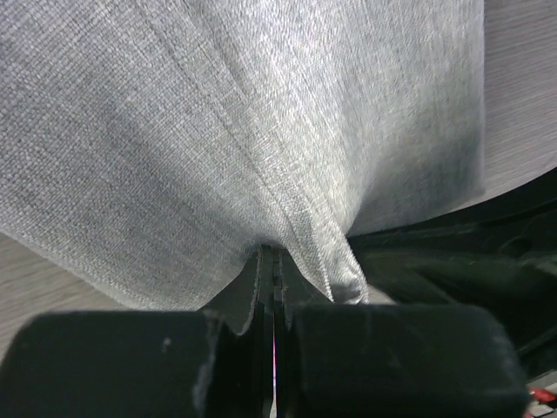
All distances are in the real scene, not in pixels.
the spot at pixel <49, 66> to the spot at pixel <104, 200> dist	3.9 cm
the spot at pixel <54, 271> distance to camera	12.0 cm
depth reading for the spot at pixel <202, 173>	11.7 cm
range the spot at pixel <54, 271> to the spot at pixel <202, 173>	6.3 cm
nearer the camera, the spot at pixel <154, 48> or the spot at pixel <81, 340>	The spot at pixel <81, 340>
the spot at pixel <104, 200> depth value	10.6 cm
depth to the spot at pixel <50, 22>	8.4 cm
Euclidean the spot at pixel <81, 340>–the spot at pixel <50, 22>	8.7 cm
